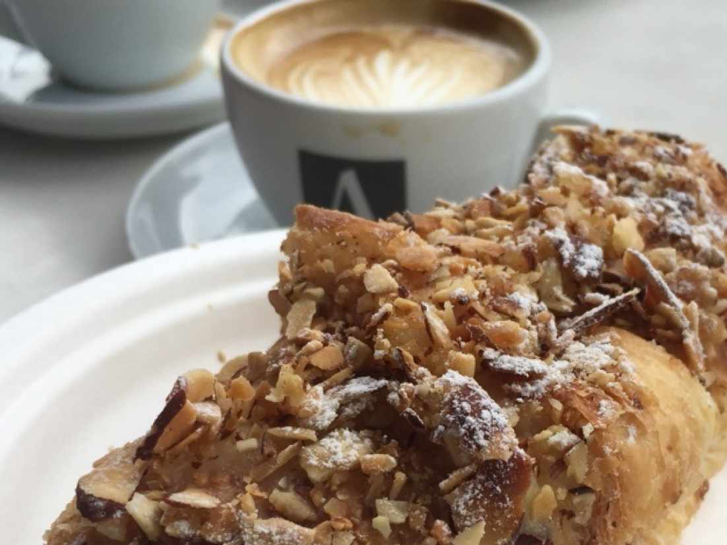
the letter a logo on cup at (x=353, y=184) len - 29mm
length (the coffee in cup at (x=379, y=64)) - 82mm
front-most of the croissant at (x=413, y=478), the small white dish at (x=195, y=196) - the croissant
